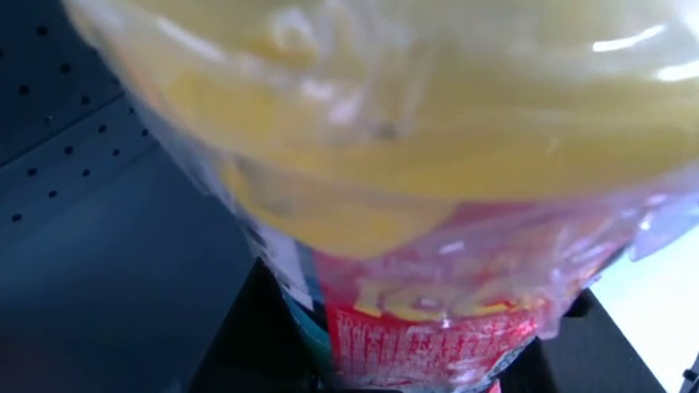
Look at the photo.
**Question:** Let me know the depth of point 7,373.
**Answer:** About 10.1in from the camera.

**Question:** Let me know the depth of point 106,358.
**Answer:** About 10.6in from the camera.

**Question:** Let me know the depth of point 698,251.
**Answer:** About 19.2in from the camera.

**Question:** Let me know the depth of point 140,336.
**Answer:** About 10.9in from the camera.

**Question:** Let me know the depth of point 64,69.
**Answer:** About 10.6in from the camera.

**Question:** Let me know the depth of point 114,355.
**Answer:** About 10.6in from the camera.

